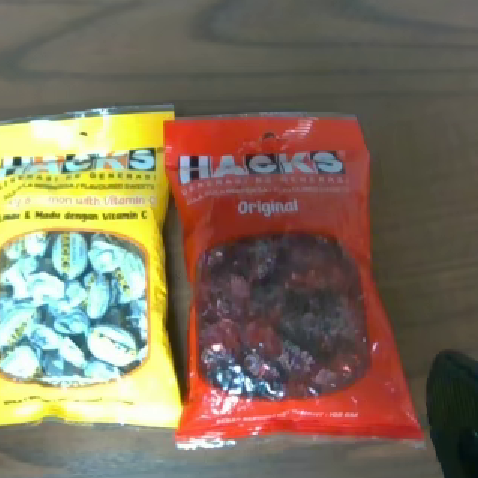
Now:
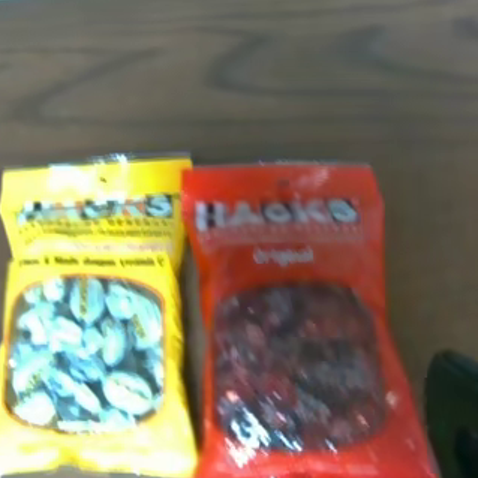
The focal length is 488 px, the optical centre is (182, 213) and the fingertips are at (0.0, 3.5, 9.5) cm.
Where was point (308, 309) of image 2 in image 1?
[292, 260]
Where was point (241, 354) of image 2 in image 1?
[226, 305]
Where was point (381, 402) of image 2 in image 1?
[363, 349]
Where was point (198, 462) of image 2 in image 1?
[183, 411]
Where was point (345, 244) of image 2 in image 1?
[330, 196]
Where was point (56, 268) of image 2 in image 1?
[37, 223]
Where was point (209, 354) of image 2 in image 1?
[193, 306]
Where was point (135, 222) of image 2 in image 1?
[117, 175]
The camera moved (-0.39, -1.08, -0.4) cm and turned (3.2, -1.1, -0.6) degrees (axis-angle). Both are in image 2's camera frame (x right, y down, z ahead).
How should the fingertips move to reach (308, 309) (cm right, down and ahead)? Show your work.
Match in image 1: (292, 260)
Lens distortion: small
Without the rotation = (292, 260) rotated by (-3.2, 1.1, 0.6) degrees = (302, 289)
Shift in y = 289 − 309 = -20 px
Pixels from centre = 289 − 213 = 76 px
Depth = (focal length × move down − pixels from centre × move ahead) ÷ shift = (488 × (-1.08) − 76 × (-0.4)) ÷ (-20) = (-527.04 − (-30.4)) ÷ (-20) = -496.64 ÷ (-20) = 24.8 cm
Right of the camera = (x − centre x) × depth ÷ focal length = (308 − 182) × 24.8 ÷ 488 = 6.4 cm
Down from the camera = (y − centre y) × depth ÷ focal length = (309 − 213) × 24.8 ÷ 488 = 4.9 cm
Offset = (right, down, depth) − fingertips = (6.4, 4.9, 24.8) − (0.0, 3.5, 9.5) = (6.4, 1.4, 15.3) cm
Would the fingertips close on that exact spot? no
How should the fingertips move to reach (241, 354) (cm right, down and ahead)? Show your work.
Match in image 1: (226, 305)
Lens distortion: small
Without the rotation = (226, 305) rotated by (-3.2, 1.1, 0.6) degrees = (235, 334)
Shift in y = 334 − 354 = -20 px
Pixels from centre = 334 − 213 = 121 px
Depth = (focal length × move down − pixels from centre × move ahead) ÷ shift = (488 × (-1.08) − 121 × (-0.4)) ÷ (-20) = (-527.04 − (-48.4)) ÷ (-20) = -478.64 ÷ (-20) = 23.9 cm
Right of the camera = (x − centre x) × depth ÷ focal length = (241 − 182) × 23.9 ÷ 488 = 2.9 cm
Down from the camera = (y − centre y) × depth ÷ focal length = (354 − 213) × 23.9 ÷ 488 = 6.9 cm
Offset = (right, down, depth) − fingertips = (2.9, 6.9, 23.9) − (0.0, 3.5, 9.5) = (2.9, 3.4, 14.4) cm
Would the fingertips close on that exact spot? no
